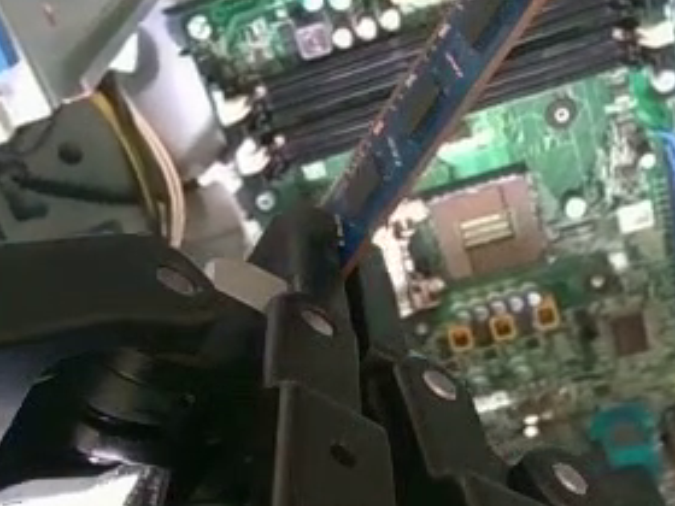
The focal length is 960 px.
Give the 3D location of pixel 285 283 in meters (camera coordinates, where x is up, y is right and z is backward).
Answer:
(-0.004, -0.007, -0.133)

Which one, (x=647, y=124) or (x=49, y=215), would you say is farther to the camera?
(x=49, y=215)

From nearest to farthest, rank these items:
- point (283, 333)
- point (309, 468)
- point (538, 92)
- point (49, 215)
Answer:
point (309, 468) → point (283, 333) → point (538, 92) → point (49, 215)

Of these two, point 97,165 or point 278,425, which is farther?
point 97,165

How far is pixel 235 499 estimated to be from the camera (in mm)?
89

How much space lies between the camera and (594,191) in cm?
38.0

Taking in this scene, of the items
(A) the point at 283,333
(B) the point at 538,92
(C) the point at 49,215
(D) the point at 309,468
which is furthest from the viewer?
(C) the point at 49,215

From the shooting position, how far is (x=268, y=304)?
121 mm

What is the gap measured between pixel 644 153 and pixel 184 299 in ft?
0.983

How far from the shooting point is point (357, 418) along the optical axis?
9.8 centimetres

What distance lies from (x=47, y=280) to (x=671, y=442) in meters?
0.373

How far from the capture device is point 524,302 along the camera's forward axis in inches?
15.74

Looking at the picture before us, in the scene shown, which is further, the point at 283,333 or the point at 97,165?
the point at 97,165

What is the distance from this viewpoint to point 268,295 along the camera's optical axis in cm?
12.7

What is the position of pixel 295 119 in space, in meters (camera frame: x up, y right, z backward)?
(0.050, -0.016, -0.360)

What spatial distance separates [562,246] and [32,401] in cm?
31.6

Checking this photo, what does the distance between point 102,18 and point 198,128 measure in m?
0.114

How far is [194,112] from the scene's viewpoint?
37.4cm

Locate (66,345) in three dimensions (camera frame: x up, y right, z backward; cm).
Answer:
(-0.9, -2.7, -9.3)

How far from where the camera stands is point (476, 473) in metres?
0.107

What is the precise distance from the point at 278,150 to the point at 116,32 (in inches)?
4.53

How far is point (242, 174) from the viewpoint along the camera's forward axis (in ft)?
1.195
